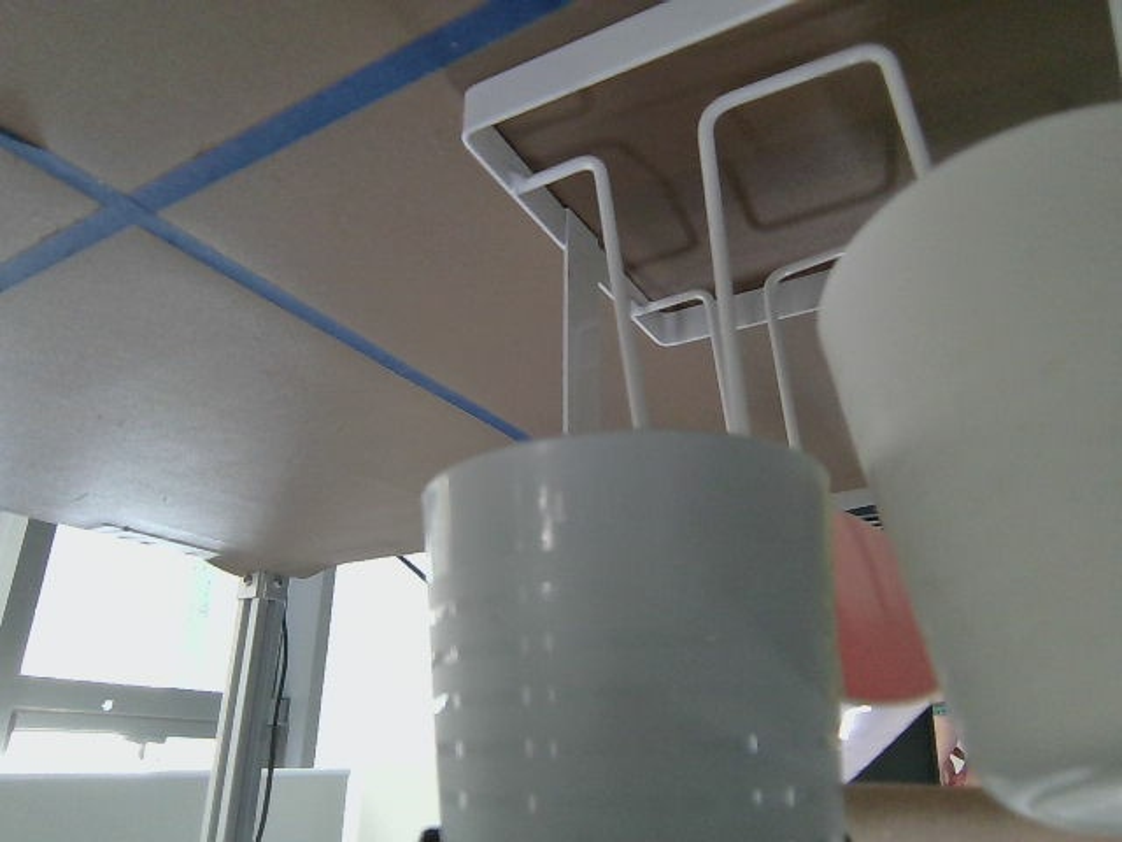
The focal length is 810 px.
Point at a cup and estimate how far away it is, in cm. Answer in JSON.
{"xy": [637, 674], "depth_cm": 9.1}
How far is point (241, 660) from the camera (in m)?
0.70
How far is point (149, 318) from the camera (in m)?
0.32
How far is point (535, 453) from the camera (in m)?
0.10
